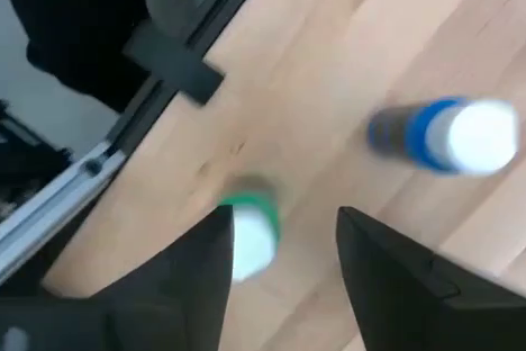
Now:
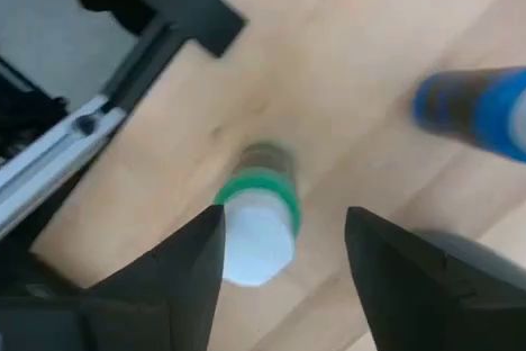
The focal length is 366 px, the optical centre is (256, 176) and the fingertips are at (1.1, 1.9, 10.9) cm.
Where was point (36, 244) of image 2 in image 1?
[49, 274]
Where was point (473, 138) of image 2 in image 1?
[409, 159]
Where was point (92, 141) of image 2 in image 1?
[98, 180]
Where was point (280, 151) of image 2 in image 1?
[260, 182]
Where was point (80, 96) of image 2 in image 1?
[81, 146]
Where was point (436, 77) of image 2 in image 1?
[382, 112]
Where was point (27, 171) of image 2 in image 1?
[42, 209]
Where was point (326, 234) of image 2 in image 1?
[305, 253]
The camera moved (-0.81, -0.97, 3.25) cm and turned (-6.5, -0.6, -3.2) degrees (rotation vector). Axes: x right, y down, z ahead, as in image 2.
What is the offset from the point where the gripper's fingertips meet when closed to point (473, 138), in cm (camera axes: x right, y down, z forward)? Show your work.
Match in image 1: (409, 159)
Lens distortion: small
With the camera's turn undone = (409, 159) rotated by (6.5, 0.6, 3.2) degrees = (417, 126)
Parallax in x = 417 - 473 = -56 px
Pixels from centre = 417 - 256 = 161 px
Depth = (focal length × move right - pixels from centre × move ahead) / parallax = (366 × (-0.81) - 161 × 3.25) / (-56) = (-296.46 - 523.25) / (-56) = -819.71 / (-56) = 14.6 cm
Right of the camera = (x - centre x) × depth / focal length = (473 - 256) × 14.6 / 366 = 8.7 cm
Down from the camera = (y - centre y) × depth / focal length = (138 - 176) × 14.6 / 366 = -1.5 cm
Offset = (right, down, depth) - fingertips = (8.7, -1.5, 14.6) - (1.1, 1.9, 10.9) = (7.6, -3.4, 3.7) cm
Between the fingers? no
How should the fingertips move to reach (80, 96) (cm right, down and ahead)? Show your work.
Match in image 1: (81, 146)
Lens distortion: small
With the camera's turn undone = (81, 146) rotated by (6.5, 0.6, 3.2) degrees = (86, 94)
Parallax in x = 86 - 80 = 6 px, too small to triangulate
Estimated depth ≈ 20.5 cm
Right of the camera = (x - centre x) × depth / focal length = (80 - 256) × 20.5 / 366 = -9.9 cm
Down from the camera = (y - centre y) × depth / focal length = (96 - 176) × 20.5 / 366 = -4.5 cm
Offset = (right, down, depth) - fingertips = (-9.9, -4.5, 20.5) - (1.1, 1.9, 10.9) = (-11.0, -6.4, 9.6) cm
Between the fingers? no
